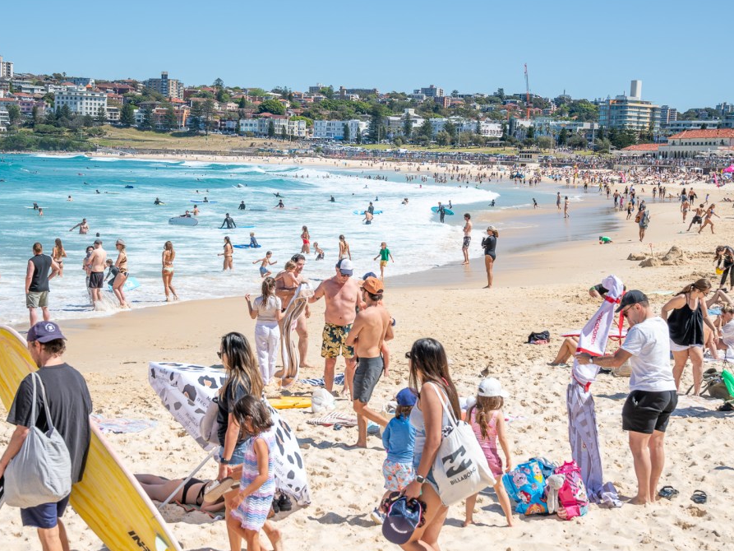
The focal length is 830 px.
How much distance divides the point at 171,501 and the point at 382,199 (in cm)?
4717

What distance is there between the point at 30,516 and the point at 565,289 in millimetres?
13431

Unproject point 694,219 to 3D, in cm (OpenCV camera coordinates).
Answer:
(1102, -187, 2908)

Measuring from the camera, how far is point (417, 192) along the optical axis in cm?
5937

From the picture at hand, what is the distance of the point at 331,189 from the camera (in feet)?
211

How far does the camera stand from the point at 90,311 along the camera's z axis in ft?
46.3

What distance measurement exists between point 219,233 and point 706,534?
25302 mm

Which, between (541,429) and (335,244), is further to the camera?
(335,244)

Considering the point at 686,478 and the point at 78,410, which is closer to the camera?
the point at 78,410

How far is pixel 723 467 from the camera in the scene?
6.51 m

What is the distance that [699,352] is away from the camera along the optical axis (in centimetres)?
817

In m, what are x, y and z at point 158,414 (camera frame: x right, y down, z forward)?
(-1.91, 1.27, 7.51)

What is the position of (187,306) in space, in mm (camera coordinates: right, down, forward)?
(-3281, 565, 15099)

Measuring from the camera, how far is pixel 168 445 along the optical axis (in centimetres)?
661

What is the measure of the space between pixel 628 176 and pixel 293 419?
76.5 meters

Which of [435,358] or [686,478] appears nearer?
[435,358]

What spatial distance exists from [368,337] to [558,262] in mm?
16064

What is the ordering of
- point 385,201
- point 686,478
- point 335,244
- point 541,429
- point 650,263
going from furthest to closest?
point 385,201
point 335,244
point 650,263
point 541,429
point 686,478

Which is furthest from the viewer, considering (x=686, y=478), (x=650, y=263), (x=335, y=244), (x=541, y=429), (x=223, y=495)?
(x=335, y=244)

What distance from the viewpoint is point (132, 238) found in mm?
27463

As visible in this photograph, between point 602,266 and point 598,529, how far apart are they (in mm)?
15370

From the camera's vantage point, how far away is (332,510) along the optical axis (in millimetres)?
5615

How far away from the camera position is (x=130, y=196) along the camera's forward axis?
53375mm
